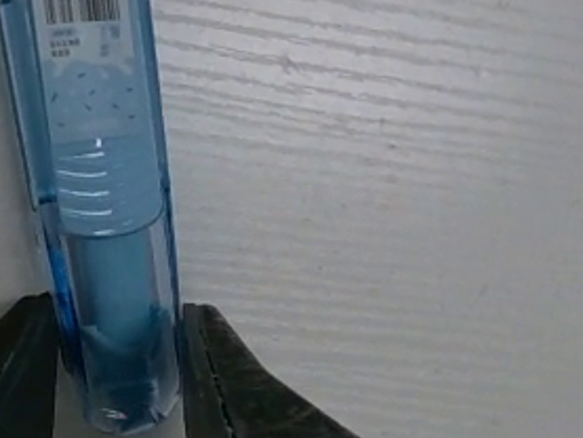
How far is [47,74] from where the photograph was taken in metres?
0.131

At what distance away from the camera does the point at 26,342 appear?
0.114 m

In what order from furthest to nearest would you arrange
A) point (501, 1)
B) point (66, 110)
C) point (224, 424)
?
point (501, 1) > point (66, 110) > point (224, 424)

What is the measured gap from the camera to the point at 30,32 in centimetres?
13.2

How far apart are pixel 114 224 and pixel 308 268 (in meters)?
0.042

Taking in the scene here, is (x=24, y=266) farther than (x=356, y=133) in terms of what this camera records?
No

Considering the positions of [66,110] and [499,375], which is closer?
[66,110]

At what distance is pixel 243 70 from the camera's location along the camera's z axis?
0.513ft

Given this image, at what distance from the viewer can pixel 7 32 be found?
133mm

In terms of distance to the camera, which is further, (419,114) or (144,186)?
(419,114)

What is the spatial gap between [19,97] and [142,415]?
0.060m

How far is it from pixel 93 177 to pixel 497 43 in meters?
0.088

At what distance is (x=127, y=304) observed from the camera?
14.0 centimetres

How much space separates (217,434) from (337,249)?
0.081 m

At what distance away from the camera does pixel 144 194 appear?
0.459ft

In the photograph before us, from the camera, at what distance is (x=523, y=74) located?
0.175 meters

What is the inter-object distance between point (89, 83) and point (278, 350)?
63 millimetres

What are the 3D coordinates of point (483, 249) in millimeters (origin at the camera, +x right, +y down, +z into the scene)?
(37, 6, 174)

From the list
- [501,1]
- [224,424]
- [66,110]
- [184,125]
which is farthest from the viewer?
[501,1]

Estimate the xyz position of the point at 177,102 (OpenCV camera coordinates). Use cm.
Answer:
(-2.1, -2.2, 15.3)

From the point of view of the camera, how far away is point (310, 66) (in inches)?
6.33

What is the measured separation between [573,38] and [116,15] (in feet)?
0.315

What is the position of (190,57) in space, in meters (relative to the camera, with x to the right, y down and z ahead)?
(-0.019, -0.030, 0.153)
